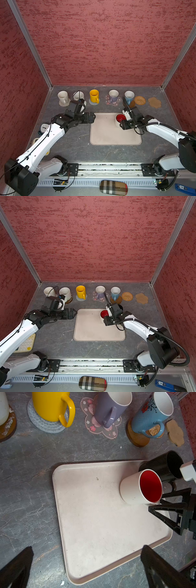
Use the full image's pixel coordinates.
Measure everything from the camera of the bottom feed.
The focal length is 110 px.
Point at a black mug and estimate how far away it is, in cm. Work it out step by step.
Pixel: (163, 466)
Endpoints: (158, 476), (172, 450)
Span in the image = sqrt((172 - 158)^2 + (476 - 450)^2) = 30 px
True span: about 8.3 cm
Distance from the camera = focal length * true span / span in the image = 110 * 8.3 / 30 = 30.4 cm
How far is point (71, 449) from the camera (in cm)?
31.4
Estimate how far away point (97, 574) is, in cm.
27.2
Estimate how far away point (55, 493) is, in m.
0.26
